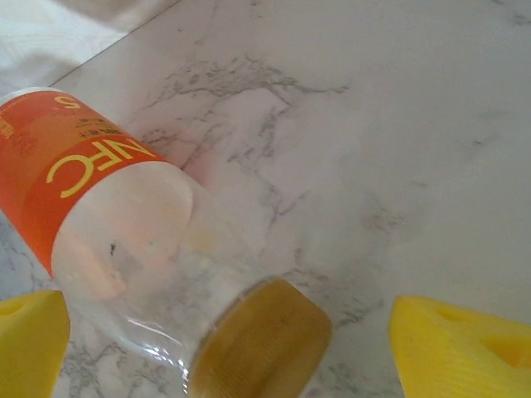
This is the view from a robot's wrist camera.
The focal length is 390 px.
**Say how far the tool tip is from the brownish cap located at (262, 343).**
Approximately 1.0 centimetres.

